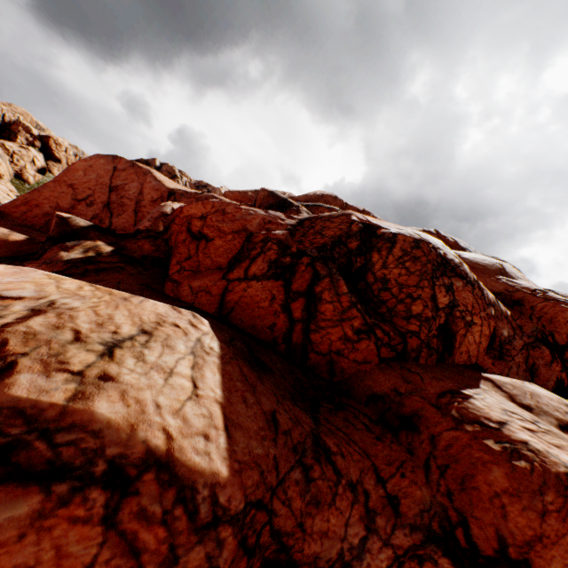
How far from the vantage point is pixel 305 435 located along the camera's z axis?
7.29m

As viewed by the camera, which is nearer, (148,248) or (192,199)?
(148,248)

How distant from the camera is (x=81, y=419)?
14.4 ft

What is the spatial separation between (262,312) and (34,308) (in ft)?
26.1

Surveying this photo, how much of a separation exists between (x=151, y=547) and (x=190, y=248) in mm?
12542

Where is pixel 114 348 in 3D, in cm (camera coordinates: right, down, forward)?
(-336, 128, 564)

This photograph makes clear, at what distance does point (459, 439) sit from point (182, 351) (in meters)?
8.52

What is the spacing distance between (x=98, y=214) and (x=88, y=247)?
48.3 ft

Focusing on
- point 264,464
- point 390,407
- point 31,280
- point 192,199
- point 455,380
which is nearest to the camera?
point 264,464

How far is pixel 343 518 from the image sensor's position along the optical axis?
7.02m

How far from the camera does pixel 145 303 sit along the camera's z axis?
7.19m

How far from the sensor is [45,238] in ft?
62.1

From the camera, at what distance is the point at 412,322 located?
40.1 feet

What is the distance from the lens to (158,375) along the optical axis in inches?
223

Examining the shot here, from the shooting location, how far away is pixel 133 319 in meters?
6.52

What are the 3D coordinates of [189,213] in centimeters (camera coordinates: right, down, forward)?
(-502, -374, 1507)

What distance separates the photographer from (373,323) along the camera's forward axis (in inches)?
473

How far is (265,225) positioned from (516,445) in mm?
12691

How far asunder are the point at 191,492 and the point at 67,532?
1704 millimetres

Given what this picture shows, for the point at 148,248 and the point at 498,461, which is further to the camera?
the point at 148,248

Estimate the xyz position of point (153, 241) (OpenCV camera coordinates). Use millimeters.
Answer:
(-7869, -2551, 17188)

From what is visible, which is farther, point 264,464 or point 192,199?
point 192,199

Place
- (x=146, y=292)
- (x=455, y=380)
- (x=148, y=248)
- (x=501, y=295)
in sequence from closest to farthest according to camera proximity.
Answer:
(x=455, y=380) → (x=146, y=292) → (x=148, y=248) → (x=501, y=295)
